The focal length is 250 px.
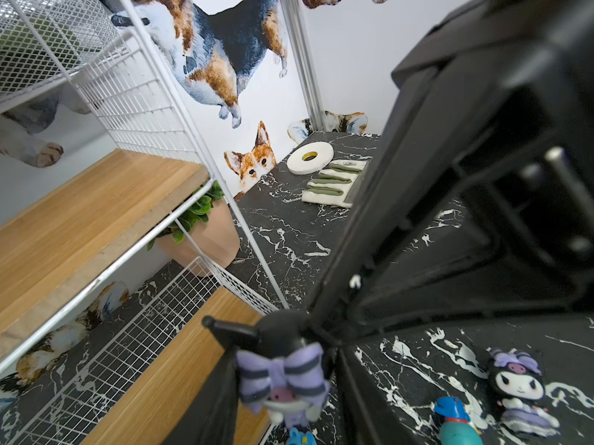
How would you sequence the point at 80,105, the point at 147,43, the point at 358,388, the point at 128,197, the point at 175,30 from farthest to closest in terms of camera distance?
1. the point at 175,30
2. the point at 80,105
3. the point at 128,197
4. the point at 147,43
5. the point at 358,388

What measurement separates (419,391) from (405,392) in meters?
0.013

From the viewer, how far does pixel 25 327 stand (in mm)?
103

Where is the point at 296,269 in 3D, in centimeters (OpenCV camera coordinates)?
(-0.2, 7.1, 40.6)

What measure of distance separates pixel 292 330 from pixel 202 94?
1.821 ft

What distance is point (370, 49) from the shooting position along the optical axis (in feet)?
1.840

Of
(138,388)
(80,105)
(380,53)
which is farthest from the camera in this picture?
(380,53)

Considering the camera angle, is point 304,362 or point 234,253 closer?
point 304,362

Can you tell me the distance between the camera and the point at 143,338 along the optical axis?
0.400m

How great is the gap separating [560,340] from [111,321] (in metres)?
0.630

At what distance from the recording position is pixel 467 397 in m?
0.242

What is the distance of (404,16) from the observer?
485mm

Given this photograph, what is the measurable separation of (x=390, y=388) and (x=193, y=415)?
0.261m

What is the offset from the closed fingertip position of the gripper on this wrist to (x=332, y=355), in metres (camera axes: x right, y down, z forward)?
(0.014, -0.008, -0.013)

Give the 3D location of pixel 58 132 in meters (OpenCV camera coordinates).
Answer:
(-0.369, -0.131, 0.372)

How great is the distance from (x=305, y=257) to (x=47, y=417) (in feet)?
1.408

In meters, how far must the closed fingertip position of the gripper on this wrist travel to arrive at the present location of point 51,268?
0.127

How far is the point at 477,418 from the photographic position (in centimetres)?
23.0

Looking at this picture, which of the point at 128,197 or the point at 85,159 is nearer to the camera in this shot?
the point at 128,197

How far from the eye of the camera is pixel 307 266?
0.404m

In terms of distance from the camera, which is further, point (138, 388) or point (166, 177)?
point (138, 388)

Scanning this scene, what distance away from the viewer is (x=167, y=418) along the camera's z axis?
29.2cm

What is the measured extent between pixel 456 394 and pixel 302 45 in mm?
721

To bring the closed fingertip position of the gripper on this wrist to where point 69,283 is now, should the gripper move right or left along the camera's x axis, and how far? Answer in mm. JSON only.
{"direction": "left", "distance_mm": 102}

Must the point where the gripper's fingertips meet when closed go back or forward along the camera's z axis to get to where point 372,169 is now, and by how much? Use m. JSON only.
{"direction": "back", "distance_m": 0.029}

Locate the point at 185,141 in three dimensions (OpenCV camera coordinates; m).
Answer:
(-0.066, -0.045, 0.145)

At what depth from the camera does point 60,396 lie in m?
0.369
